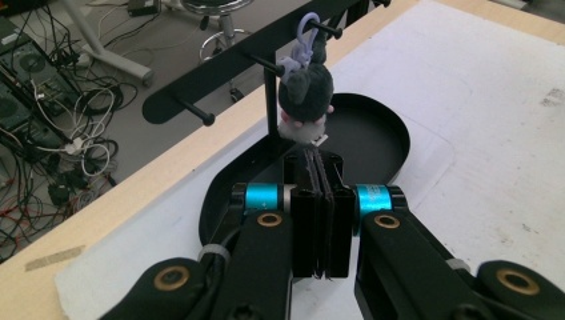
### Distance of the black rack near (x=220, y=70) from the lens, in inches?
8.6 in

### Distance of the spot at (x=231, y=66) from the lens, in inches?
8.9 in

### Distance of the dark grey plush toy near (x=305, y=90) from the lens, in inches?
10.6 in

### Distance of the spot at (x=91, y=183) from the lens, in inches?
45.2 in

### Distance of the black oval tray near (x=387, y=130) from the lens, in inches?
16.0 in

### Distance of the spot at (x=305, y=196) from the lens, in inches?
3.3 in

